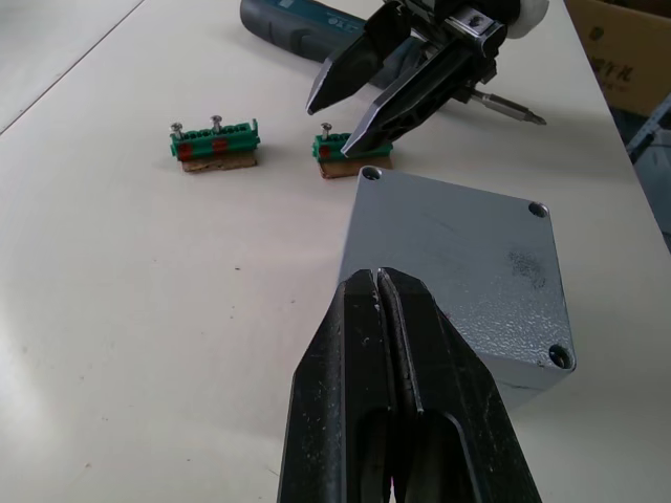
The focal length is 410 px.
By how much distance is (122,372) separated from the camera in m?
0.162

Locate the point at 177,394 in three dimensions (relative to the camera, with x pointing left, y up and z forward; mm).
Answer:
(62, -56, 159)

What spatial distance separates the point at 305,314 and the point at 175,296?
0.193 ft

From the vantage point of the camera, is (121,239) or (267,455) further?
(121,239)

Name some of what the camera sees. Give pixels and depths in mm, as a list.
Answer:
- electric screwdriver (298, 23): 282 mm
- lid (457, 252): 138 mm

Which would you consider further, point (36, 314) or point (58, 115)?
point (58, 115)

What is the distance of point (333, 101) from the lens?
24.8 centimetres

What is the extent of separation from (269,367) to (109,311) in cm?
7.4

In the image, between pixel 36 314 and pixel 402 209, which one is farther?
pixel 36 314

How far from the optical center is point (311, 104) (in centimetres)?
24.2

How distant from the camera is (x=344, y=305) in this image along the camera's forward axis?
0.247 feet

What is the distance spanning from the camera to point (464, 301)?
0.128m

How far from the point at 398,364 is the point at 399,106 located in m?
0.163

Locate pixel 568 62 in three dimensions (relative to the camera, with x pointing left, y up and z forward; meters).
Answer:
(-0.203, 0.164, 0.356)

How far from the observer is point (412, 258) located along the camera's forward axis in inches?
5.31

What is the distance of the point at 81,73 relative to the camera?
27.6 centimetres

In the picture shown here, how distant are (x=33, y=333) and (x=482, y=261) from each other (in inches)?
7.07

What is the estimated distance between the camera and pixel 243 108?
0.269 meters
